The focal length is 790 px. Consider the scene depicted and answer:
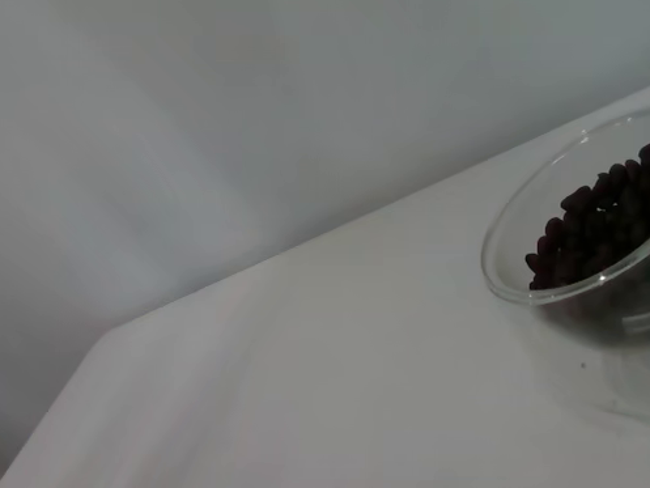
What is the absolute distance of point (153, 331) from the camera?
829mm

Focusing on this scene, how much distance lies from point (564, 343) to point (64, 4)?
0.419m

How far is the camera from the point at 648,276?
0.255 meters

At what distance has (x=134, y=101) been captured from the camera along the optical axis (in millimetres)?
623

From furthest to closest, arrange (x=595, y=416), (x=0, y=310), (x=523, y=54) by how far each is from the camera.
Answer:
(x=0, y=310)
(x=523, y=54)
(x=595, y=416)

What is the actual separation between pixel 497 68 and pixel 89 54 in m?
0.303

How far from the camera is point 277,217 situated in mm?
674

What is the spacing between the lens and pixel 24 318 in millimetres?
996

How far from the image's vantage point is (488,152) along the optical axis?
541mm

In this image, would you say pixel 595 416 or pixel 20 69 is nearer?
pixel 595 416

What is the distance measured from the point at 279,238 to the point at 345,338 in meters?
0.200

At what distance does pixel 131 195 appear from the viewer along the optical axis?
0.721m

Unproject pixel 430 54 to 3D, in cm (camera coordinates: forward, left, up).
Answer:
(50.2, -6.6, 11.8)

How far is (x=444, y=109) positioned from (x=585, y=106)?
89 millimetres

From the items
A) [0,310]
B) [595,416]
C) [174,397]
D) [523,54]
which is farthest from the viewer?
[0,310]

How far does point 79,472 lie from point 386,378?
390 millimetres

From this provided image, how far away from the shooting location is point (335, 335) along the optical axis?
0.527 m

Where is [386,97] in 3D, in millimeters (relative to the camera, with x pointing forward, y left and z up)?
(538, -41, 99)

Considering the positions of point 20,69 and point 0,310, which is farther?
point 0,310

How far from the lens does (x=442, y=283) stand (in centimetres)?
47.2

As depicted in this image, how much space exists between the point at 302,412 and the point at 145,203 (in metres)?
0.311

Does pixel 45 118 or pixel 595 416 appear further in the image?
pixel 45 118

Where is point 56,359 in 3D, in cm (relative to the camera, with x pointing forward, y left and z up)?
(105.8, 36.0, -15.5)
